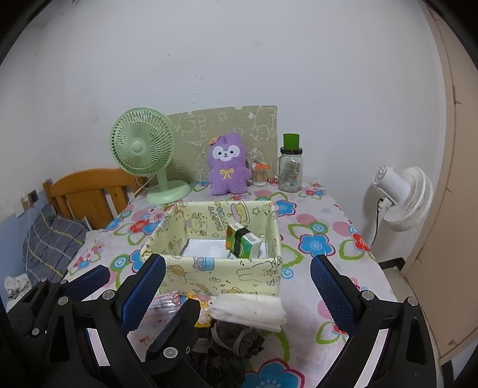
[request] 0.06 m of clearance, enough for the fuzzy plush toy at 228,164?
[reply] No.
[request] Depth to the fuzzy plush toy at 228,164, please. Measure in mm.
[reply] 576 mm.
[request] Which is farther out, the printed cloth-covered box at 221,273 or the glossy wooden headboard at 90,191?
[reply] The glossy wooden headboard.
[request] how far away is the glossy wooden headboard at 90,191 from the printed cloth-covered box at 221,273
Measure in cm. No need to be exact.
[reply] 94 cm.
